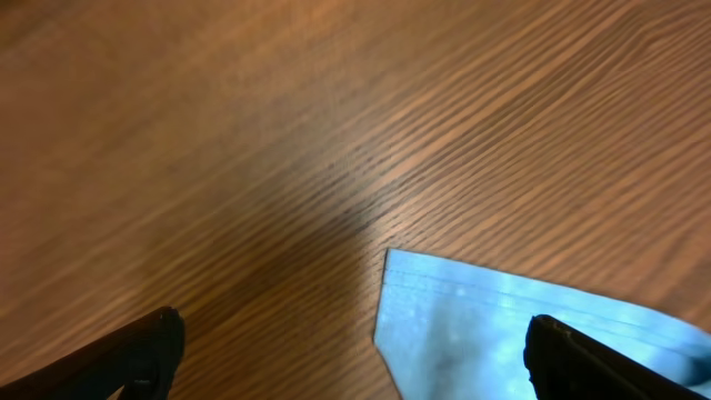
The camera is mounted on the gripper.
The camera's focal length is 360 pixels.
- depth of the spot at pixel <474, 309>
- 0.159 meters
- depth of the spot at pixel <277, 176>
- 0.161 meters
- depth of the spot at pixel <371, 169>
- 0.164 meters
